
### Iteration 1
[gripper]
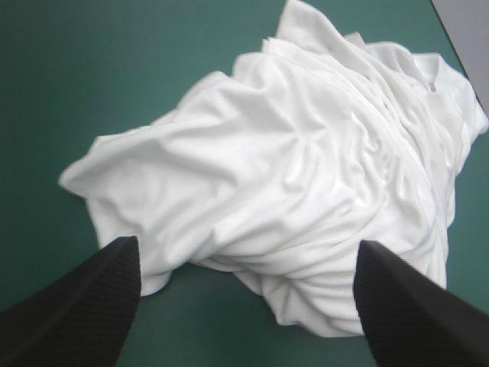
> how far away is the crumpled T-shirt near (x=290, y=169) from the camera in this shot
239 millimetres
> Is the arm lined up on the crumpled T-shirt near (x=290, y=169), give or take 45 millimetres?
Yes

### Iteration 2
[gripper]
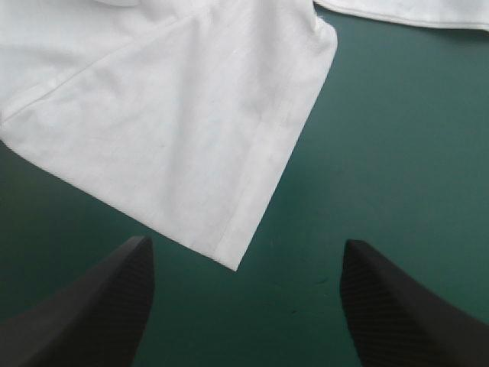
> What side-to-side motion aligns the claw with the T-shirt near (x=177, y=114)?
Left: 50 millimetres
